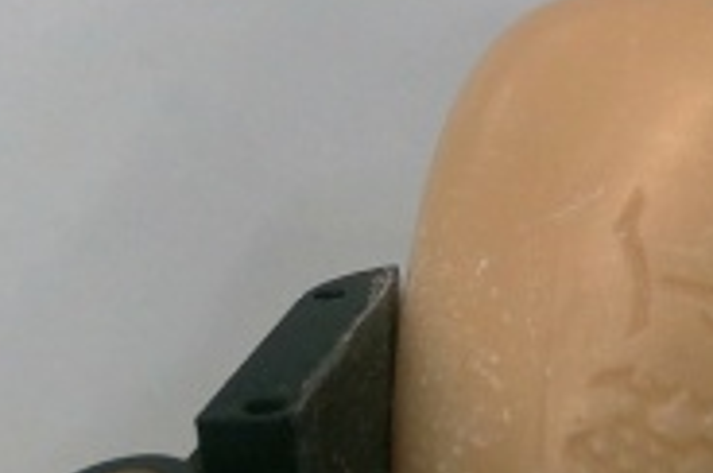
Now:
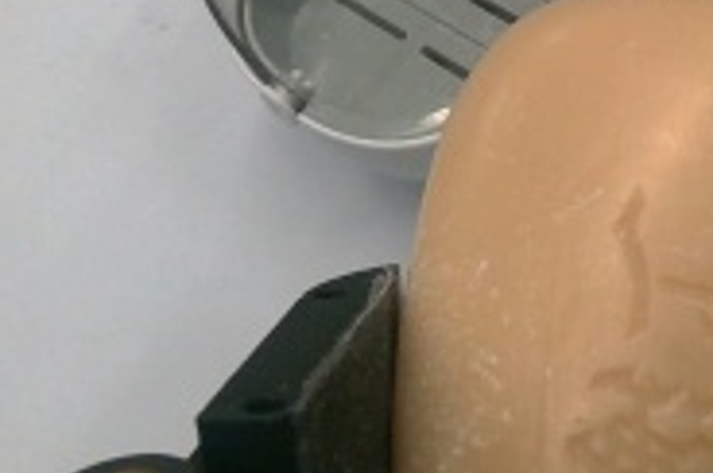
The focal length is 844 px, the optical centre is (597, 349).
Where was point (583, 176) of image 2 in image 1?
moved
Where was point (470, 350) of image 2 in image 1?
moved
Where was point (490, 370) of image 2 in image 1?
moved
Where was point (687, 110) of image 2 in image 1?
moved
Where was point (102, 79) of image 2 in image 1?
out of view
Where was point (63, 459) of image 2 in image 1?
out of view
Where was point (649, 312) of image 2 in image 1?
moved
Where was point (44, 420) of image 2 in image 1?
out of view
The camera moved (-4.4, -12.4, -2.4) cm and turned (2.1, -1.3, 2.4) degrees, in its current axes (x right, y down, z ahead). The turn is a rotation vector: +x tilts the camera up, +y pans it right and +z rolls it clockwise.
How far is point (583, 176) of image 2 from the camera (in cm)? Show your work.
Same point in image 1: it moved, so can't triangulate
Estimated depth ≈ 8.1 cm
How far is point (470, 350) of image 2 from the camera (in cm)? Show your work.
Same point in image 1: it moved, so can't triangulate
Estimated depth ≈ 8.1 cm
